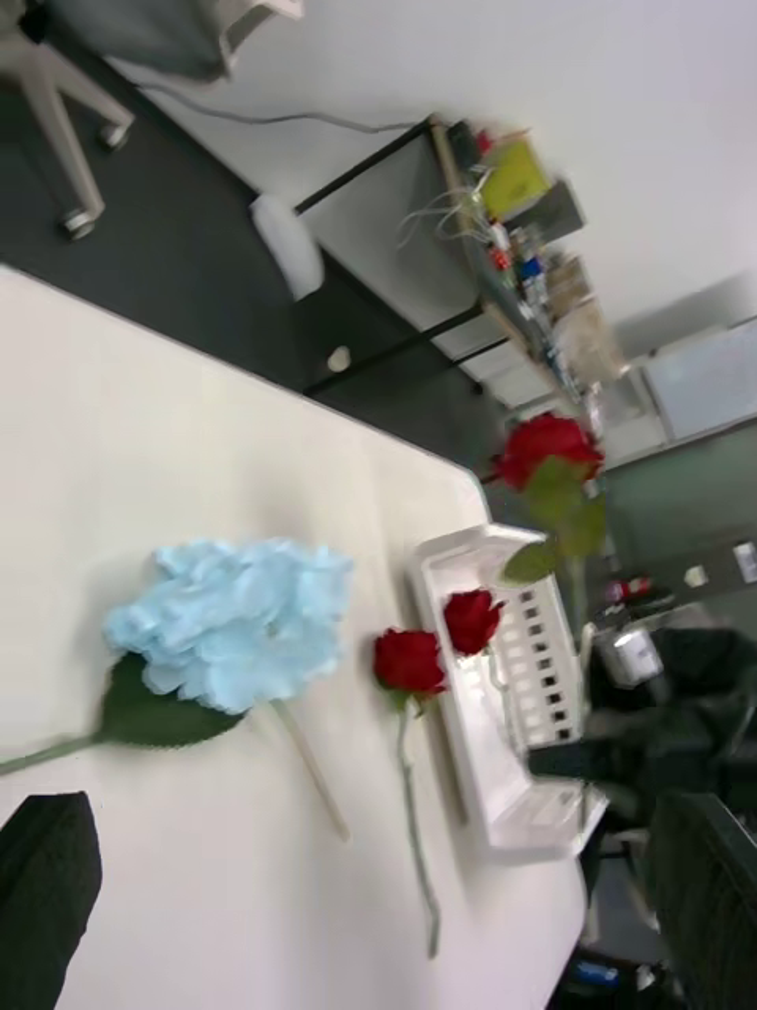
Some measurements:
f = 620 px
(1) Which side of the red flower located at (x=469, y=622) would I tap, right or left as seen in the image, to move it closer to the blue flower located at (x=229, y=628)?
Solution: Right
(2) Looking at this photo's reflection in a mirror, which side of the picture is the white slotted box located at (x=532, y=647) on, right or left?
Solution: Left
(3) Slicing the image top to bottom at a point between the blue flower located at (x=229, y=628) and the red flower located at (x=469, y=622), would the red flower located at (x=469, y=622) be in the left or right half?
Solution: Right
(4) If the gripper traveled in a straight line from the camera to each object, which trip would be shorter, the blue flower located at (x=229, y=628) or the red flower located at (x=469, y=622)?
Solution: The blue flower
